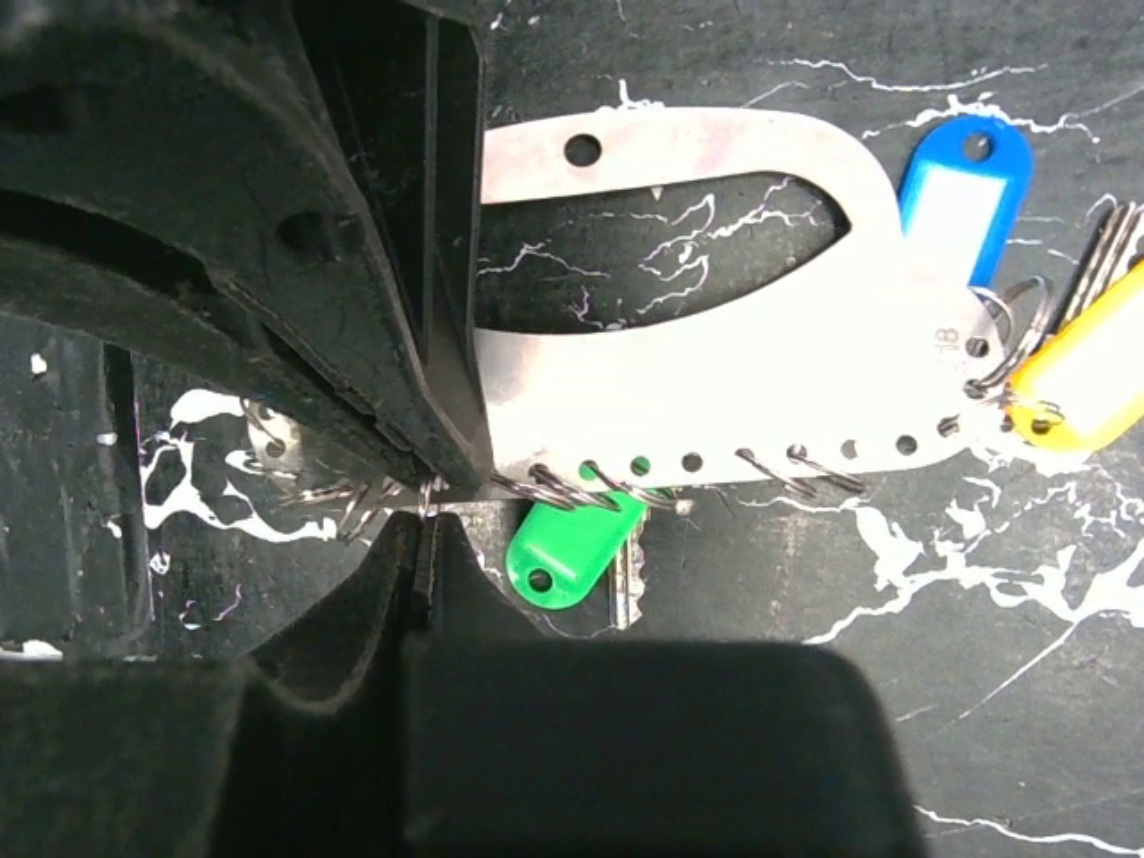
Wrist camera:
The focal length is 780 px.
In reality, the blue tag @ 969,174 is 22 mm wide.
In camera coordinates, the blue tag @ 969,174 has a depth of 154 mm.
